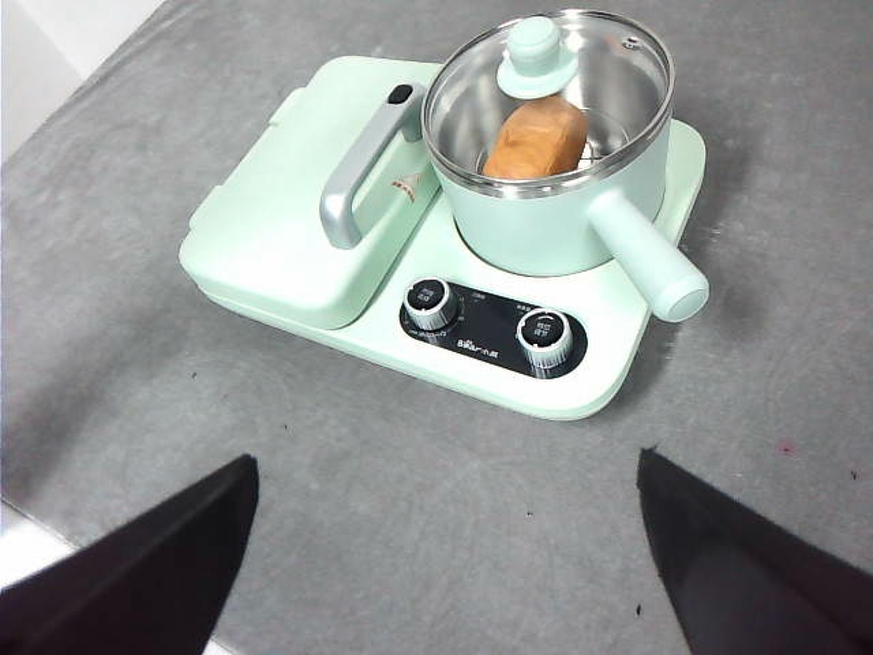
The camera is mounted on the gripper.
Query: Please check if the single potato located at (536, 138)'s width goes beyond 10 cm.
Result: No.
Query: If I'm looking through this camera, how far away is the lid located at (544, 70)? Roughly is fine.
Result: 35 cm.
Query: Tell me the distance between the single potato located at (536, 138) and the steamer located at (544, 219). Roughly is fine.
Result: 5 cm.
